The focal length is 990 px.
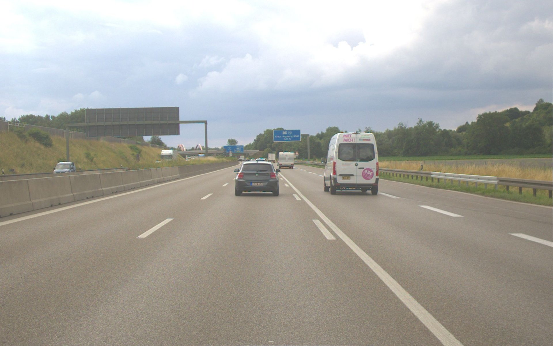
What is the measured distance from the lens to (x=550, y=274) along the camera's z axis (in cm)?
1388

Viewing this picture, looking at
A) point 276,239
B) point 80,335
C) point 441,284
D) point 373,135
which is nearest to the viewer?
point 80,335

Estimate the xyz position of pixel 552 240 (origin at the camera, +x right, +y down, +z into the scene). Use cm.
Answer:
(548, 139, 1945)

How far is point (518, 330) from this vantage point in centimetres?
923

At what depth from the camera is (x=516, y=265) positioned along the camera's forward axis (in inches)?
591

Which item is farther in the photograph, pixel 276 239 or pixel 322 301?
pixel 276 239

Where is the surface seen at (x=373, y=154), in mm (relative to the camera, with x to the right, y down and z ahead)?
(4040, -587, 40296)

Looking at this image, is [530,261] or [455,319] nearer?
[455,319]

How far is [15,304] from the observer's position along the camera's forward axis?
1050cm

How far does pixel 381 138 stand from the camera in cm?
4047

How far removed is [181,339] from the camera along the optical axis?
28.3 ft

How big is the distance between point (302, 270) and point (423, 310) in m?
3.86

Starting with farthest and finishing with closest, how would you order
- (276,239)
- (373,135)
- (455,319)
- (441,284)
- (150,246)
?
(373,135) → (276,239) → (150,246) → (441,284) → (455,319)

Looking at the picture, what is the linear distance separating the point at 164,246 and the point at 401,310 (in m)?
7.87

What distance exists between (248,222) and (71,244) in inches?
288

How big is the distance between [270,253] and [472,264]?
3.41 metres

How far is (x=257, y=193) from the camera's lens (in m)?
38.6

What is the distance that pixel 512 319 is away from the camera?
9.74 m

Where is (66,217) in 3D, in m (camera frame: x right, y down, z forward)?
(-5.44, 1.26, 25.81)

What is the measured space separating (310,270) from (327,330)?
4877 mm

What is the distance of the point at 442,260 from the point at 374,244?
2.72m

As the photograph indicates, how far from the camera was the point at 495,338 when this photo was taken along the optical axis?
28.9 feet

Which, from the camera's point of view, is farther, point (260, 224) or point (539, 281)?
point (260, 224)
